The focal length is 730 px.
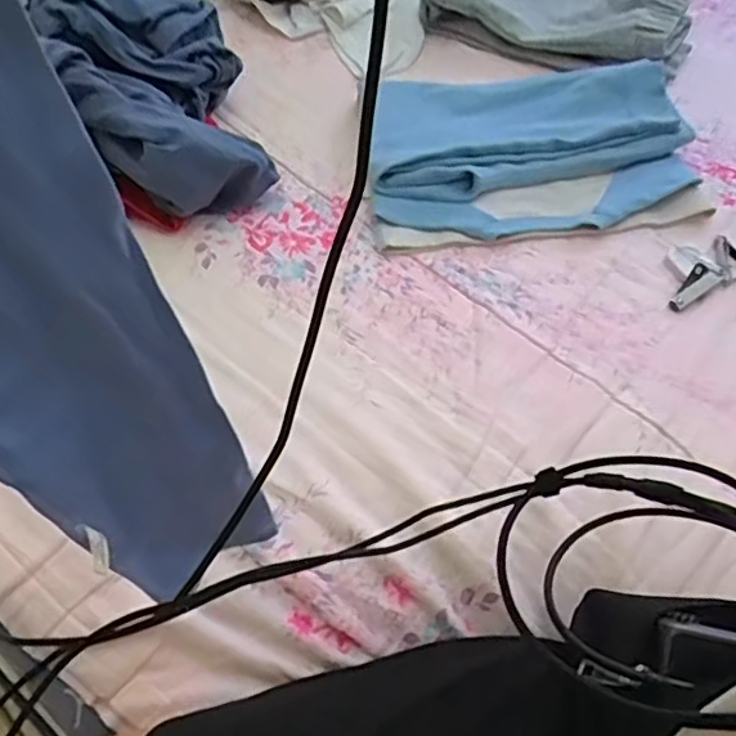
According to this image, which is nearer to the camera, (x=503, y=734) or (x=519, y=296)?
(x=503, y=734)

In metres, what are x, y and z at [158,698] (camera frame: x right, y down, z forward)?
(-0.140, 0.221, 0.494)

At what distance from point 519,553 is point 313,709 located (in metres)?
0.190

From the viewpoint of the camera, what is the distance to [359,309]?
0.650m

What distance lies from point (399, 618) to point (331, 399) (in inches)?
6.93

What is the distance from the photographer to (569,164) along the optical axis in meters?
0.726

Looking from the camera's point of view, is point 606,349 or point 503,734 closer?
point 503,734

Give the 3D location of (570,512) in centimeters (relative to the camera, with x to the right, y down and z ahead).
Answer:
(15.4, 11.0, 56.2)

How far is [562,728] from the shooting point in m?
0.435

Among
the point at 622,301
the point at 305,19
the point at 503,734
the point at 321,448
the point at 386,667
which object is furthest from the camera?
the point at 305,19

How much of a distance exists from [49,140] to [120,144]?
1.260 feet

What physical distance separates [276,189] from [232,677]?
44.6cm

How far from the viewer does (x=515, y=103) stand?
76.5 centimetres

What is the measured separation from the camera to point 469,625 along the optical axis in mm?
540

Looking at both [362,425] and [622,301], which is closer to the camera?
[362,425]

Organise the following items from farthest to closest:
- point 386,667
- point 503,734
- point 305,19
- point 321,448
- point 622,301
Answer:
point 305,19 → point 622,301 → point 321,448 → point 386,667 → point 503,734

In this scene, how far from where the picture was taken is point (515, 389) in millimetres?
609

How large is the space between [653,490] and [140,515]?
1.005ft

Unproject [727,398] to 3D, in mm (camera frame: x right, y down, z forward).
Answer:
(298, 25, 611)

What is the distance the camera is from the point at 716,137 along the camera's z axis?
0.783m

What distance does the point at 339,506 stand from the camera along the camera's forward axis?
559mm

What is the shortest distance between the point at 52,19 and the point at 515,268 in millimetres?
484

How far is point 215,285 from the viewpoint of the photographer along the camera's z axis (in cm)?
65.9
